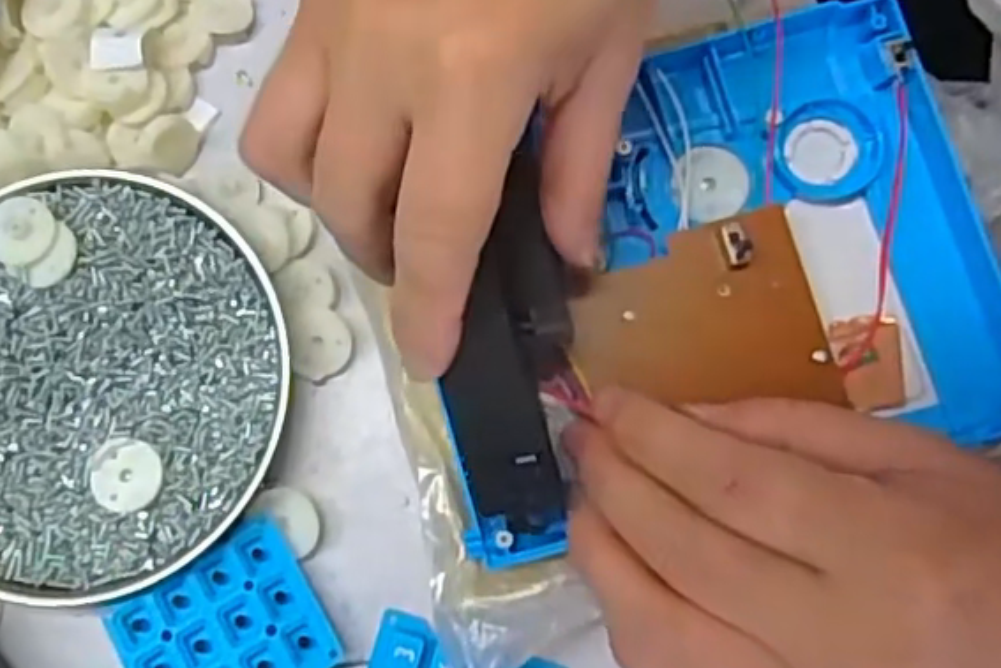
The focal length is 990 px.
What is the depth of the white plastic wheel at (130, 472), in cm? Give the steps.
Opposite edges: (125, 437), (125, 515)
True span ≈ 2.5 cm
Span in the image = 515 - 437 = 78 px
Depth = focal length * true span / span in the image = 990 * 2.5 / 78 = 31.7 cm
